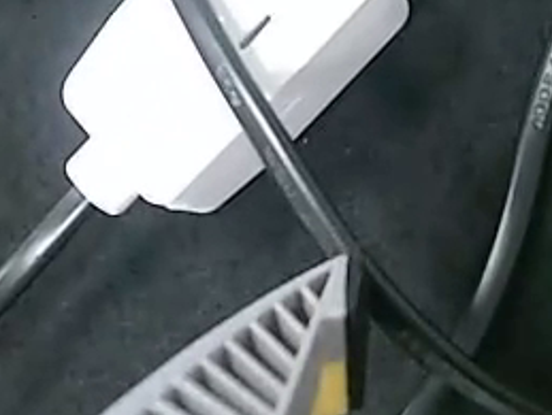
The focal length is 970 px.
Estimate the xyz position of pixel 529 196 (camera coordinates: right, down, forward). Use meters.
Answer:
(0.038, -0.001, 0.141)

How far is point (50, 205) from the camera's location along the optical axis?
176 mm

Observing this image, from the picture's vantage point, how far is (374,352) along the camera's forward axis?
0.492 ft

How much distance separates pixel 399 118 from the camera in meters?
0.15

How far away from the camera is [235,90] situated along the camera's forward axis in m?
0.14

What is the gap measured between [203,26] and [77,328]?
0.196ft

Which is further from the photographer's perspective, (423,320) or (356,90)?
(356,90)

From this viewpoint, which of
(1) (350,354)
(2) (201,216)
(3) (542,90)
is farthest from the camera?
(2) (201,216)

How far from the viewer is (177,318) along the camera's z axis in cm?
16.4

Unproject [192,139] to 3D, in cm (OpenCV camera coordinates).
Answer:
(-1.2, -1.0, 14.5)

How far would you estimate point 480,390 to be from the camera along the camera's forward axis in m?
0.14

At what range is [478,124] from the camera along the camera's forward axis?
147 mm

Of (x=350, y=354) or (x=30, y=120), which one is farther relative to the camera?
(x=30, y=120)

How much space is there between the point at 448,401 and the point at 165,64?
0.07 metres

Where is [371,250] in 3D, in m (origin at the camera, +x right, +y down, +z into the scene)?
(0.015, 0.007, 0.152)

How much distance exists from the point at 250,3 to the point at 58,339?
6.8 cm

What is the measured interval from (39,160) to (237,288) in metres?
0.04

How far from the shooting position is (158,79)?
0.15 m

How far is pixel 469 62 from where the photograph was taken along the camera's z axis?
14.8cm

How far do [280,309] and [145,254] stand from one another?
5.9cm

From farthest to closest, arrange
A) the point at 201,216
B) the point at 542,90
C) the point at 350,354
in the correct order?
1. the point at 201,216
2. the point at 542,90
3. the point at 350,354

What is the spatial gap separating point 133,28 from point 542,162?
65 mm

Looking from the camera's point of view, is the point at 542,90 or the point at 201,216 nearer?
the point at 542,90
